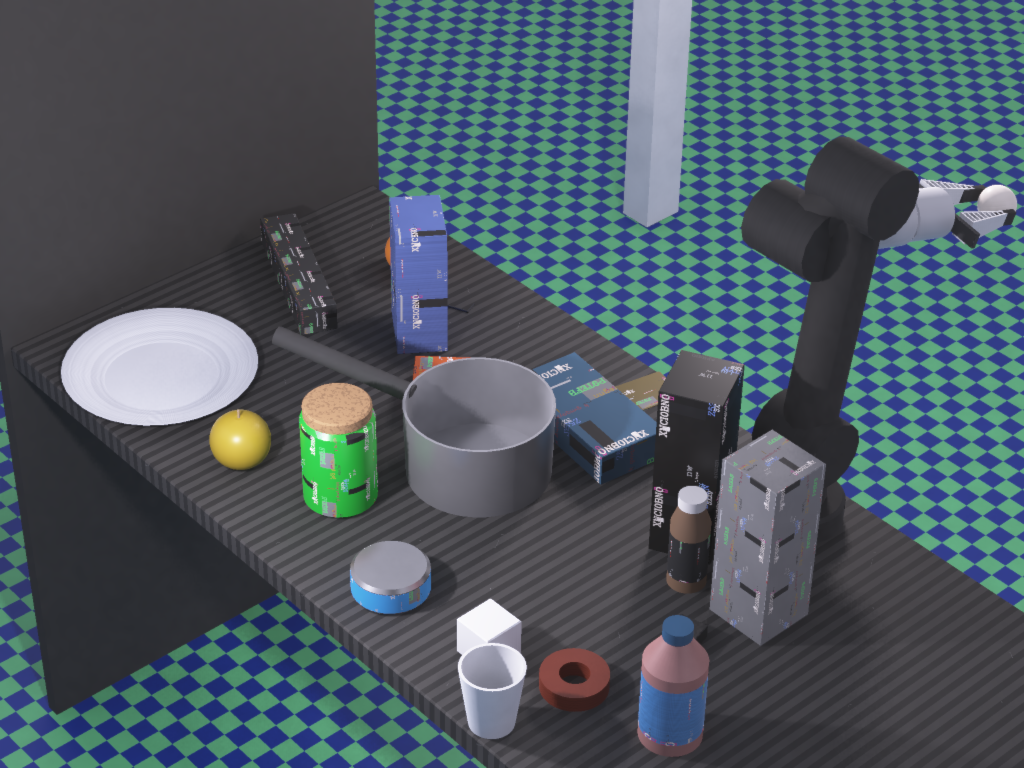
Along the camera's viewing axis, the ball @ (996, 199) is 2.56 meters out.
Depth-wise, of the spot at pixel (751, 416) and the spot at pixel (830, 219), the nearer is the spot at pixel (830, 219).
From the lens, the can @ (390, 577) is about 2.47 meters away.
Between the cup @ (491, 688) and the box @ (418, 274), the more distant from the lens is the box.
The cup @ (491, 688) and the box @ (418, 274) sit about 0.60 meters from each other.
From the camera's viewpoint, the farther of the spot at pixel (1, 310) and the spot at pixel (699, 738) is the spot at pixel (1, 310).
